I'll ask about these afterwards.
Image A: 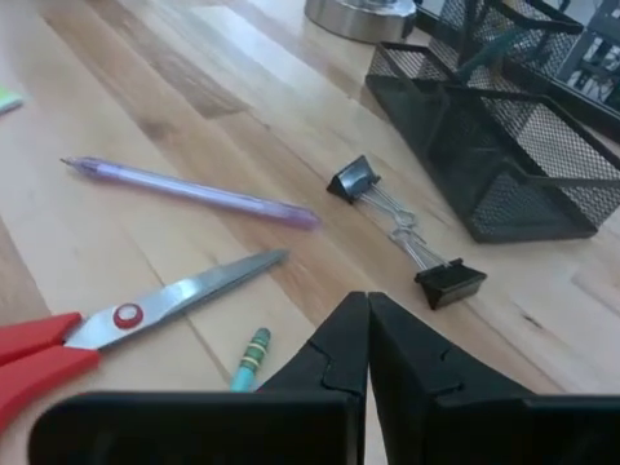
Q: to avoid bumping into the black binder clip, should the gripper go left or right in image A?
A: left
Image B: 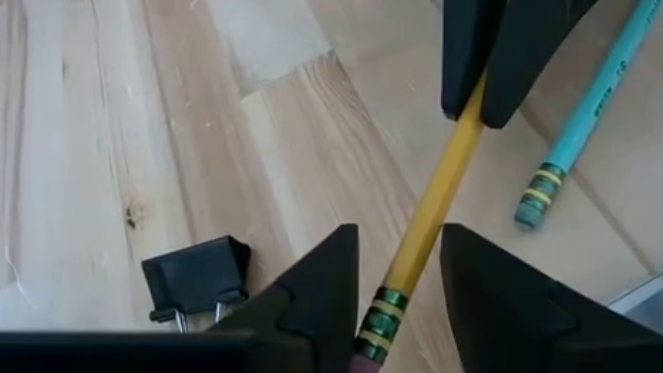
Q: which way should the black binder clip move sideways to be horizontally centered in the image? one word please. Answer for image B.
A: right
